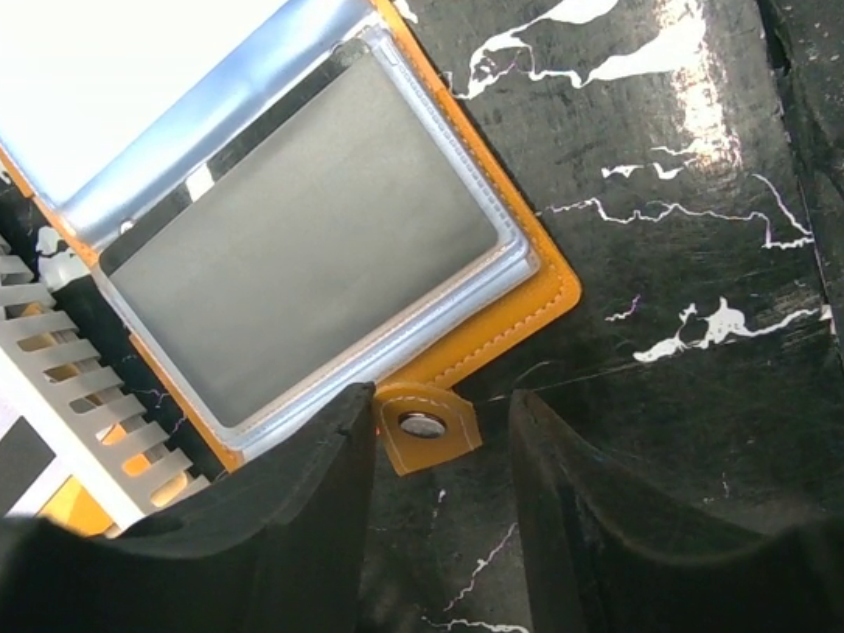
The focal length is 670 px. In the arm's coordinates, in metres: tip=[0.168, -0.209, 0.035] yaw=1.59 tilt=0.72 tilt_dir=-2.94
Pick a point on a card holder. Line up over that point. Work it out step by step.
Card holder: pixel (202, 90)
Where the gripper would land: (439, 400)
Error right in the image: about -0.058 m
Error up in the image: about 0.070 m
Image right, in the arm's axes = (cos(yaw), sin(yaw)) = (cos(1.59), sin(1.59)) = (-0.019, 1.000)
Image up, in the arm's axes = (-sin(yaw), cos(yaw)) = (-1.000, -0.019)
Move = error right * image right + error up * image up = -0.058 * (-0.019, 1.000) + 0.070 * (-1.000, -0.019) = (-0.069, -0.059) m
Target = tip + move = (0.168, -0.209) + (-0.069, -0.059) = (0.099, -0.268) m
Length of the move = sqrt((-0.069)^2 + (-0.059)^2) = 0.091 m
Lined up to begin with (within 0.02 m)? 0.091 >= 0.02, so no
